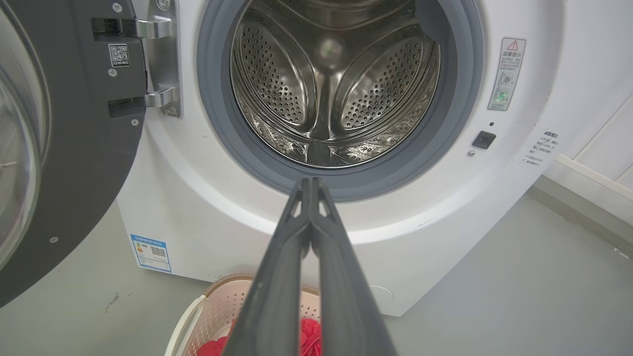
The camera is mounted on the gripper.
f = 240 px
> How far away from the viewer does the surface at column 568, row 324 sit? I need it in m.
0.690 meters, roughly.
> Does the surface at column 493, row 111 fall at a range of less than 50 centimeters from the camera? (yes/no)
Yes
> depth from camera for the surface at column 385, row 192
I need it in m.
Approximately 0.378 meters.
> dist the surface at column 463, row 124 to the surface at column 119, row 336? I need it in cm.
Roughly 68.2 centimeters in a straight line.
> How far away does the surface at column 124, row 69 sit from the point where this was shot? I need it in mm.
It's 236 millimeters away.
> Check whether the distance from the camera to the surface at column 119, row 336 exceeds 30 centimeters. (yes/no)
Yes
